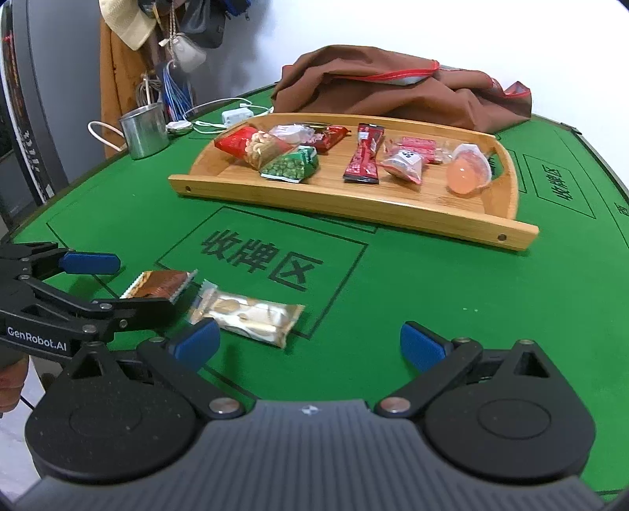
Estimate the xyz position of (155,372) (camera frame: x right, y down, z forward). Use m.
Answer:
(-0.042, 0.034, 0.068)

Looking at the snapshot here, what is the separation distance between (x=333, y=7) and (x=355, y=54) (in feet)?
1.64

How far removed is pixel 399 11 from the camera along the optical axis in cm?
61.0

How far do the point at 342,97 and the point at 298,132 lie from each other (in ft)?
0.40

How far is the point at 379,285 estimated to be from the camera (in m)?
0.20

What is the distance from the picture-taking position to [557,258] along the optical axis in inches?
7.72

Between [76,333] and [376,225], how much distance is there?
22.8cm

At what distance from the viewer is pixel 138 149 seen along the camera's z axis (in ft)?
1.50

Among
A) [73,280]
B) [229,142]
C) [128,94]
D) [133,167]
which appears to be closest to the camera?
[73,280]

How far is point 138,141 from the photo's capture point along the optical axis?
1.480ft

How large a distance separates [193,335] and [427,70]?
0.47 meters

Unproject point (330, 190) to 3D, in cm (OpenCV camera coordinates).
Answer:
(1.7, -5.1, 24.5)

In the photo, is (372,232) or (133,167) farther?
(133,167)

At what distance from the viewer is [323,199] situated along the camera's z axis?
9.75 inches

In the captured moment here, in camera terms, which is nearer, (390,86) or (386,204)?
(386,204)

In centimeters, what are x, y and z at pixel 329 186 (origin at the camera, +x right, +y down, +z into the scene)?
(2.0, -6.4, 28.7)

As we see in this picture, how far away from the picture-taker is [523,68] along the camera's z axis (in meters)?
0.53

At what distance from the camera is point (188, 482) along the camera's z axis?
34mm

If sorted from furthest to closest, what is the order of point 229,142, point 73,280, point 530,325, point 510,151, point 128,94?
point 128,94
point 510,151
point 229,142
point 73,280
point 530,325

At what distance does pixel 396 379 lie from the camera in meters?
0.14

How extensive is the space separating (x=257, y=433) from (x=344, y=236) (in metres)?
0.20

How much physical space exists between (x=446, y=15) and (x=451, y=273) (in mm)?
808

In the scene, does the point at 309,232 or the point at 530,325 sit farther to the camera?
the point at 309,232
